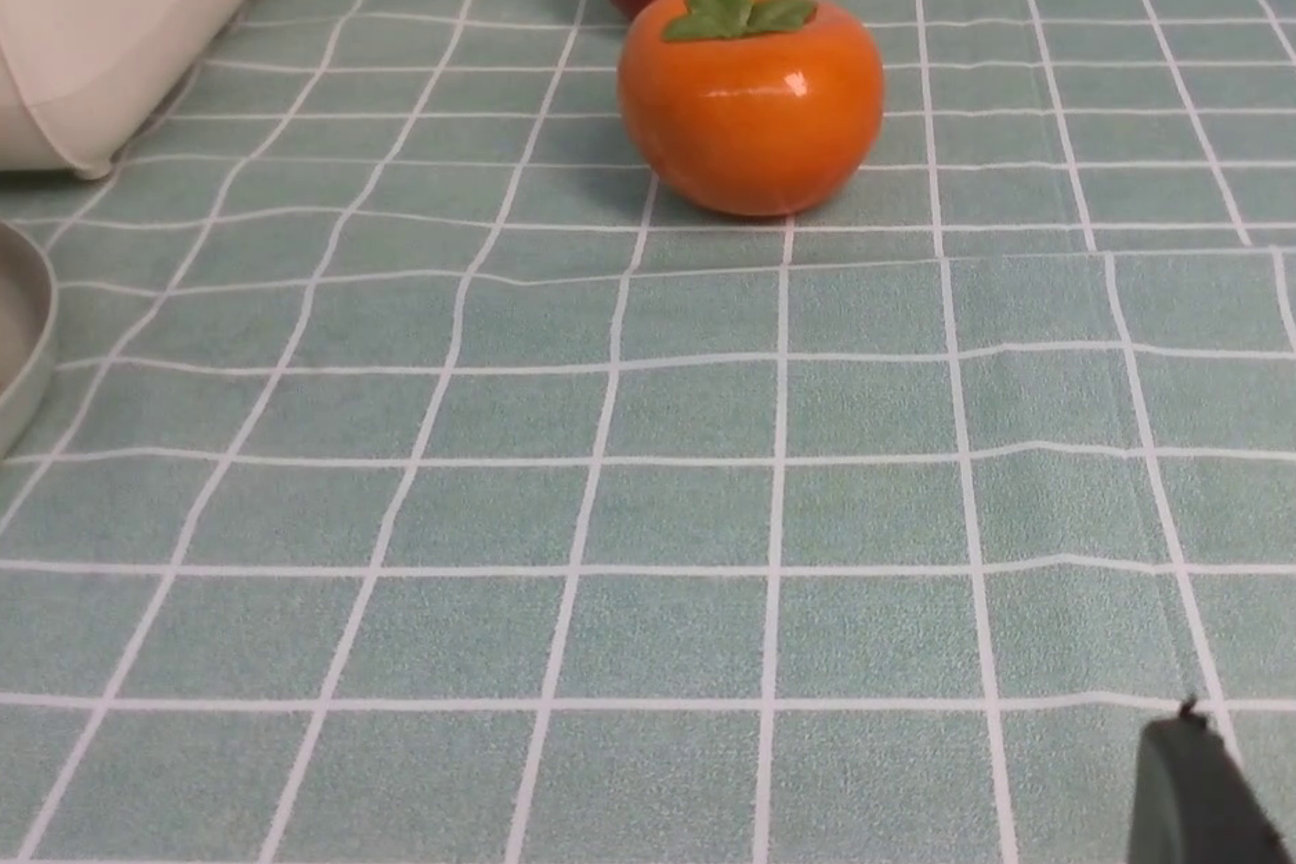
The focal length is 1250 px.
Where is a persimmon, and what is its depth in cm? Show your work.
Position in the image: (750, 64)
Endpoints: (618, 101), (883, 101)
Size in the image = 883 - 618 = 265 px
Physical size ~ 8.3 cm
Depth = focal length * physical size / size in the image = 1250 * 8.3 / 265 = 39.2 cm
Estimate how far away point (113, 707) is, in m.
0.276
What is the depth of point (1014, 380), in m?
0.347
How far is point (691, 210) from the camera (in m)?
0.422
